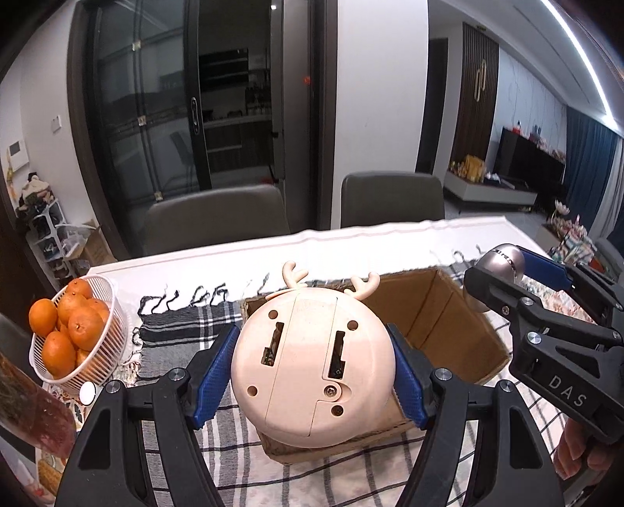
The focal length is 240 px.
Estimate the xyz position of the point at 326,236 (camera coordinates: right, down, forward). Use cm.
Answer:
(4.1, -7.0, 57.2)

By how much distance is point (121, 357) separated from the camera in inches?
11.67

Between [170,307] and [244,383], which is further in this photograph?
[170,307]

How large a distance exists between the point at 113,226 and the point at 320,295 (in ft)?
5.79

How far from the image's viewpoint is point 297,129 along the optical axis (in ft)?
4.36

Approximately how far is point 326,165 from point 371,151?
30.0cm

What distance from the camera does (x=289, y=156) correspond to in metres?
1.44

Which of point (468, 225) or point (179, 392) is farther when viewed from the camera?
point (468, 225)

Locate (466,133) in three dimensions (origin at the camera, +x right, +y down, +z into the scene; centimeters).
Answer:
(178.5, -149.8, 198.8)

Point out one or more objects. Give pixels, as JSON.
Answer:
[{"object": "white basket", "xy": [98, 351]}]

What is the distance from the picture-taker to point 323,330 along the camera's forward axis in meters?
0.09

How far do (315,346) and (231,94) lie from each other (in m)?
3.59

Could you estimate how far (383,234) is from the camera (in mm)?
579

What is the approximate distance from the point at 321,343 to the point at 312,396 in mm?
21

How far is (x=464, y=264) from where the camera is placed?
493 mm

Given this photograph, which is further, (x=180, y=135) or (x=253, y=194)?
(x=180, y=135)

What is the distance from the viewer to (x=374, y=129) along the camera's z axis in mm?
1202

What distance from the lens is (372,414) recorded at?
3.02 inches
